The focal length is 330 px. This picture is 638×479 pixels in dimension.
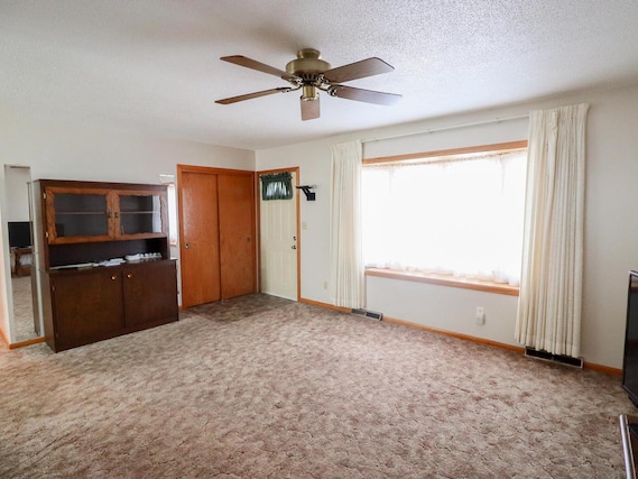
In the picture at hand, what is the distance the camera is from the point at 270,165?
18.6 feet

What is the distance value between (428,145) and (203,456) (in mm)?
3618

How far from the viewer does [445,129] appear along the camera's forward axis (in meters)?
3.68

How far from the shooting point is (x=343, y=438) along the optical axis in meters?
2.15

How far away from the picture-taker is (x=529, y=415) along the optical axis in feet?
7.58

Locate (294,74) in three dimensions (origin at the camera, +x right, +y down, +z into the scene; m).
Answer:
(-0.15, -1.02, 2.08)

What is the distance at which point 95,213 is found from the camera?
392 cm

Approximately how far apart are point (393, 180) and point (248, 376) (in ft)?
9.43

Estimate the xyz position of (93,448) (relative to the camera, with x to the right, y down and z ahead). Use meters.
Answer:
(-1.39, 1.30, 2.13)

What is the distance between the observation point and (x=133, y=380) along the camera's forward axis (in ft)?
9.64

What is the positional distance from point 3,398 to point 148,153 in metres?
3.05

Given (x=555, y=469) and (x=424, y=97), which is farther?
(x=424, y=97)

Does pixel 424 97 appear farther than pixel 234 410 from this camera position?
Yes

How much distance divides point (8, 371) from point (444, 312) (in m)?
4.37

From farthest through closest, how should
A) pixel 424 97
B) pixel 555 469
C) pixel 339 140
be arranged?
pixel 339 140 → pixel 424 97 → pixel 555 469

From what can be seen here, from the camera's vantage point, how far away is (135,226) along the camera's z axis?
425cm

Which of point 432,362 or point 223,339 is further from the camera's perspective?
point 223,339

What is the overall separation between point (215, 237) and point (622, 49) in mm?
5086

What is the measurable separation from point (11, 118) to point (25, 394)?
9.01ft

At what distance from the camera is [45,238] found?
3599mm

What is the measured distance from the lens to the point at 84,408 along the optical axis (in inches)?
101

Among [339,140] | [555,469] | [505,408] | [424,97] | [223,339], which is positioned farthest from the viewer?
[339,140]

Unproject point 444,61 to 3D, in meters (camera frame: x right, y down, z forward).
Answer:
(0.87, -1.23, 2.25)
